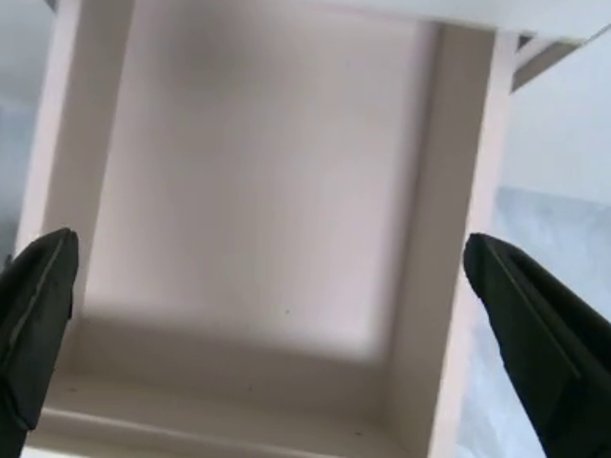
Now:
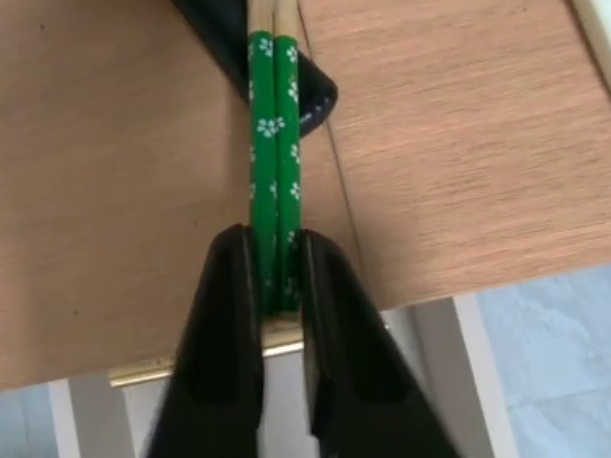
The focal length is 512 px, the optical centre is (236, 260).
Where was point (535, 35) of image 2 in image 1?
out of view
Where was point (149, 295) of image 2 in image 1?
out of view
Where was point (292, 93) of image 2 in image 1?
out of view
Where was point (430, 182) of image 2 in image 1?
out of view
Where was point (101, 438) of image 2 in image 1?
[83, 109]
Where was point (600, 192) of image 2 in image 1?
out of view
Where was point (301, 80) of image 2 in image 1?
out of view
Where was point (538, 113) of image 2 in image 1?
out of view
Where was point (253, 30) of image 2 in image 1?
out of view
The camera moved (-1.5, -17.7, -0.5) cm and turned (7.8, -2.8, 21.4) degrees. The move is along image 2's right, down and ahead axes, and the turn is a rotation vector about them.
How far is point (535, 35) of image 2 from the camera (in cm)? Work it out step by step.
Same point in image 1: out of view, so can't triangulate
Depth by eye ≈ 14.5 cm
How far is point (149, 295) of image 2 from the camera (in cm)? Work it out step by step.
Same point in image 1: out of view, so can't triangulate
Depth by eye ≈ 15.0 cm
